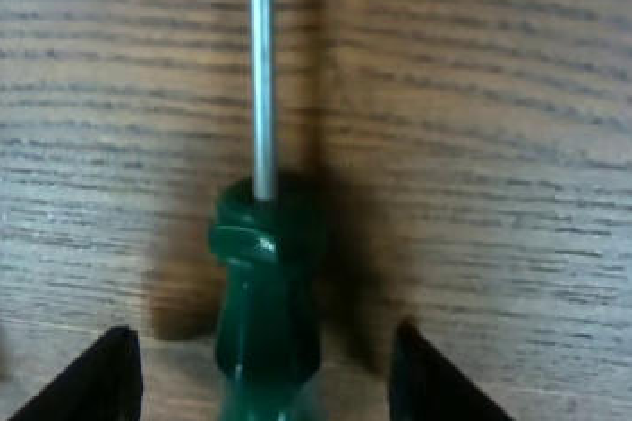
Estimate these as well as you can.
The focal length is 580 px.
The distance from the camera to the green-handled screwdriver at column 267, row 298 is 3.1 inches.
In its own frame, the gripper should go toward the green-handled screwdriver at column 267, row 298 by 0.0 inches to the right and 0.8 inches up.
